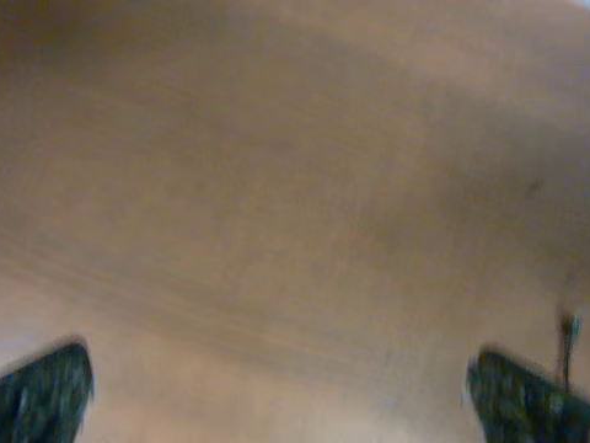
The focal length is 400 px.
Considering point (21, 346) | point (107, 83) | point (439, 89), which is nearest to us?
point (21, 346)

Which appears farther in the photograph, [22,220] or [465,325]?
[465,325]

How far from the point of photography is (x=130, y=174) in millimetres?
306

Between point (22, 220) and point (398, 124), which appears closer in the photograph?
point (22, 220)

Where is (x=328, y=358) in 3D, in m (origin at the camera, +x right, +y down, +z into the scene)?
(0.026, 0.105, 0.304)

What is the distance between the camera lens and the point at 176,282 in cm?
29.9

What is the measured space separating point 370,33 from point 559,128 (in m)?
0.19

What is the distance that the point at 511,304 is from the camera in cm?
32.8

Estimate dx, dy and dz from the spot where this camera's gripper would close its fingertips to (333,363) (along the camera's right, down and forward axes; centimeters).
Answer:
(3.2, 7.4, 20.9)

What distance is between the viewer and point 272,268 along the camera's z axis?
309 millimetres

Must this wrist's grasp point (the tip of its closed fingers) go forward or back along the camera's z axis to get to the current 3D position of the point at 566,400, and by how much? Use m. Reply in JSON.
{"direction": "back", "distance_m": 0.027}

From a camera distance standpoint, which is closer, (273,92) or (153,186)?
(153,186)

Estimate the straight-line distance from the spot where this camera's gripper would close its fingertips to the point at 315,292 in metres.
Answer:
0.22

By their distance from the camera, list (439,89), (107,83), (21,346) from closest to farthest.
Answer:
(21,346)
(107,83)
(439,89)

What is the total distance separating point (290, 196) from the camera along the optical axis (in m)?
0.32

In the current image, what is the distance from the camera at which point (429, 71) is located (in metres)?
0.35

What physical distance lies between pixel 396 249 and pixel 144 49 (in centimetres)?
26.1

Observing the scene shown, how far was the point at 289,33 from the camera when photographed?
1.120 feet

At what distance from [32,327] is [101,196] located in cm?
10.6

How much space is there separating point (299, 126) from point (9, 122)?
8.85 inches

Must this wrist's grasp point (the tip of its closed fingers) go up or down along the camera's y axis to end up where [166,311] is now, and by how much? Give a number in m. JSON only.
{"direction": "down", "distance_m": 0.033}

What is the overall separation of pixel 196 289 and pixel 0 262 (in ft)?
0.47

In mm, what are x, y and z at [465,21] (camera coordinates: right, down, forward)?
(156, -183, 365)

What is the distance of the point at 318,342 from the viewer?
30.5 centimetres

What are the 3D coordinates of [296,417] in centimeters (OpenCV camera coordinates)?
(0.1, 14.6, 29.5)

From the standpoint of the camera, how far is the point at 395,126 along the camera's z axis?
13.38 inches

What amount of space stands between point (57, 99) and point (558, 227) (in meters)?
0.43
